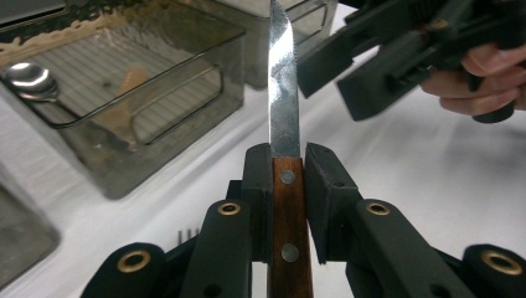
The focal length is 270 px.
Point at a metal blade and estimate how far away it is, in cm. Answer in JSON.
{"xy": [283, 118], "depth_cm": 10.5}
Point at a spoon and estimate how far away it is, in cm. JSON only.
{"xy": [31, 81], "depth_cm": 25.1}
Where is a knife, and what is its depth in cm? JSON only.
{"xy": [289, 266], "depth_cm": 8.3}
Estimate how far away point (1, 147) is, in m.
0.221
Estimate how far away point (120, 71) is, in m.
0.298
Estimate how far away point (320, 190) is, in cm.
7.9
